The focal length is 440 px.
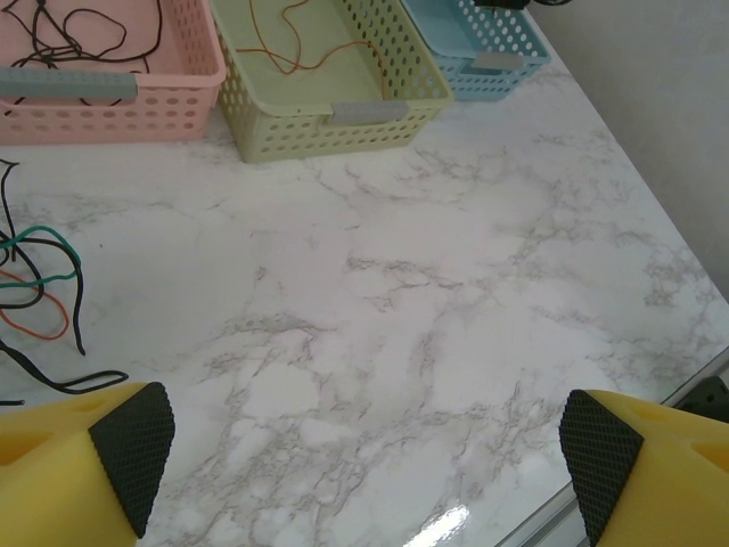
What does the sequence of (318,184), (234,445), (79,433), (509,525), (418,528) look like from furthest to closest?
1. (318,184)
2. (509,525)
3. (418,528)
4. (234,445)
5. (79,433)

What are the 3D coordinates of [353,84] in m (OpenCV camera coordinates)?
(-0.010, -0.214, 0.505)

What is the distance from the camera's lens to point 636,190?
0.672 m

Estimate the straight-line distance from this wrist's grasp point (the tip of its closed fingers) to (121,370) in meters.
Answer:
0.263

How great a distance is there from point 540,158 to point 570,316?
0.229 meters

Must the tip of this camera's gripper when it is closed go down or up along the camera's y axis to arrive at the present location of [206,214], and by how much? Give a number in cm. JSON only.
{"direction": "up", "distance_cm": 7.8}

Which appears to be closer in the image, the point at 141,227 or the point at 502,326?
the point at 141,227

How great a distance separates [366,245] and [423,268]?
0.063 metres

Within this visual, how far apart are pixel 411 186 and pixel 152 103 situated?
262 millimetres

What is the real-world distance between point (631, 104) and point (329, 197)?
620mm

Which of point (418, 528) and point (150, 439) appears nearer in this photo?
point (150, 439)

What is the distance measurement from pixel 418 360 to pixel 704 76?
64.8cm

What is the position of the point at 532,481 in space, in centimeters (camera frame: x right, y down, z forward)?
(15.0, 18.4, 39.0)

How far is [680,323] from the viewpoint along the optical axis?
1.889ft

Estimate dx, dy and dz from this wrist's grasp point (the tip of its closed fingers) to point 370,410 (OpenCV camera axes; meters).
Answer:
(0.006, 0.081, 0.262)

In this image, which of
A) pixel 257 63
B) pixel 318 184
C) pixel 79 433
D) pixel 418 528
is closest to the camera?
pixel 79 433

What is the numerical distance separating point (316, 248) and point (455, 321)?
0.150m

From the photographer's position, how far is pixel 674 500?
0.064m

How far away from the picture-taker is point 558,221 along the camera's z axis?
56.0 centimetres

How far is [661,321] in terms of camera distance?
560mm

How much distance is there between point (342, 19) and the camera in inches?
21.43

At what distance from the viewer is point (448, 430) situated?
378 millimetres

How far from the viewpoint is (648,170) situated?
74.9cm

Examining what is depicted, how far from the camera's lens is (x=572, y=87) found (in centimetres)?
72.7

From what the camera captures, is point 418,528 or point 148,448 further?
point 418,528

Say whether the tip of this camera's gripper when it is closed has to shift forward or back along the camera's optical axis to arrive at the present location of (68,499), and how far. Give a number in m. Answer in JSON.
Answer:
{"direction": "back", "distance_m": 0.028}

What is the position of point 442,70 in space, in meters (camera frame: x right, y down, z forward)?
(0.089, -0.224, 0.489)
